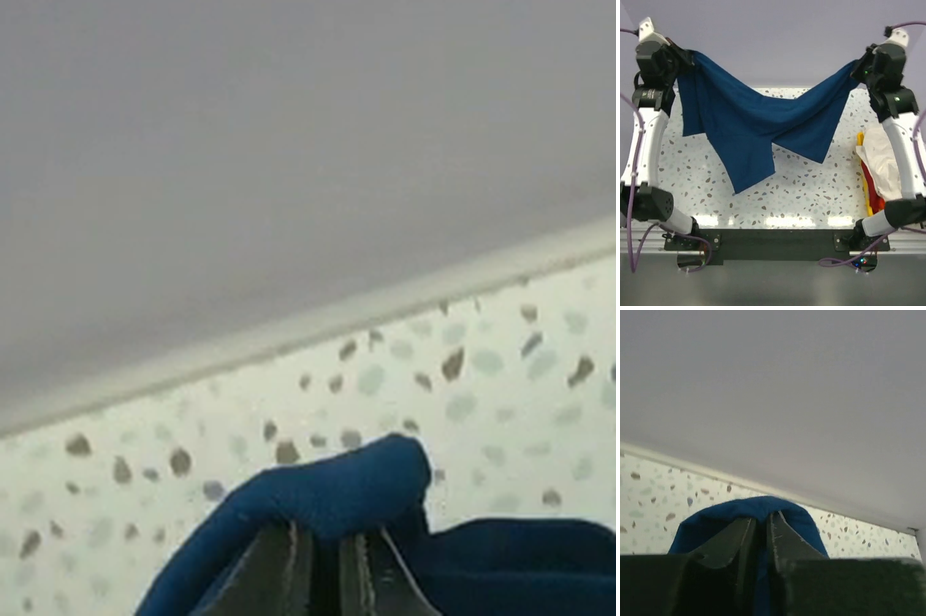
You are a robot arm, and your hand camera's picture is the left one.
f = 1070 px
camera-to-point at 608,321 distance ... 59.7cm
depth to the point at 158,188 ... 58.3cm
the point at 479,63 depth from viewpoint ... 53.3cm
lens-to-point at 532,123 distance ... 57.3cm
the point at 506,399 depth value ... 59.6cm
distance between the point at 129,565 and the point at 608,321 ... 31.4cm
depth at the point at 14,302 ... 65.3cm
